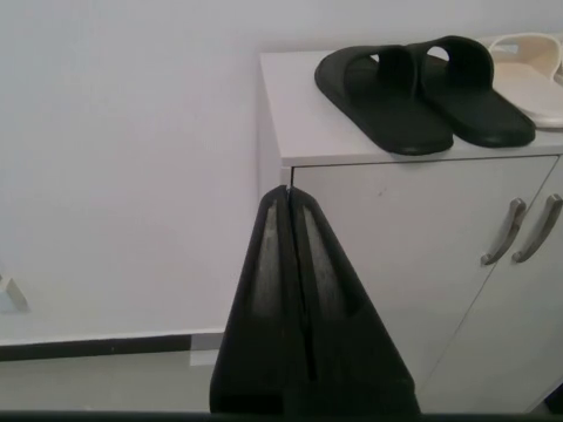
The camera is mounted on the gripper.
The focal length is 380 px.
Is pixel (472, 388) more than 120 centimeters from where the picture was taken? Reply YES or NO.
NO.
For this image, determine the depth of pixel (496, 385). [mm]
752 millimeters.
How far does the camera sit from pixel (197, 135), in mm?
658 millimeters.
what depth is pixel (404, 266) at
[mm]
466 millimeters.
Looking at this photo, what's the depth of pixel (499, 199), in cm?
41.7 centimeters.
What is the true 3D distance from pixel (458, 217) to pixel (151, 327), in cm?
83.1 centimeters.
